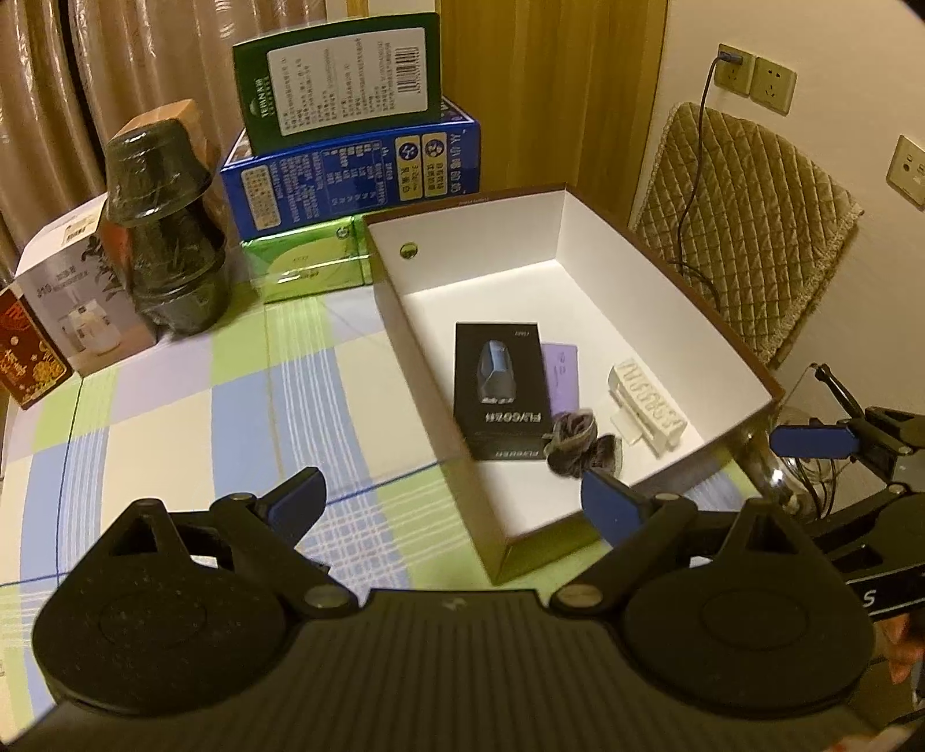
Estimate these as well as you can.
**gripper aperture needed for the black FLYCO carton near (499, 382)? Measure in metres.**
Roughly 0.077 m.

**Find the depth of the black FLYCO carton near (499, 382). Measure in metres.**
Roughly 0.359 m.

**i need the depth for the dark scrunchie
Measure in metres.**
Roughly 0.317 m.

